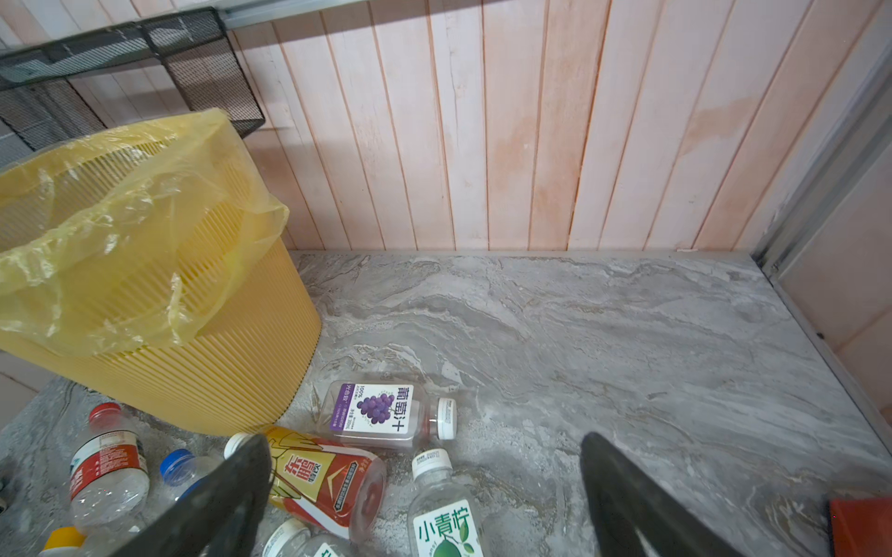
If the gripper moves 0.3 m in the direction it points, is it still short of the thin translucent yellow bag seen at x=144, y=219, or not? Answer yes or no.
no
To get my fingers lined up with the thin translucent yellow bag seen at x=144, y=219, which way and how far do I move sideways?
left 196 mm
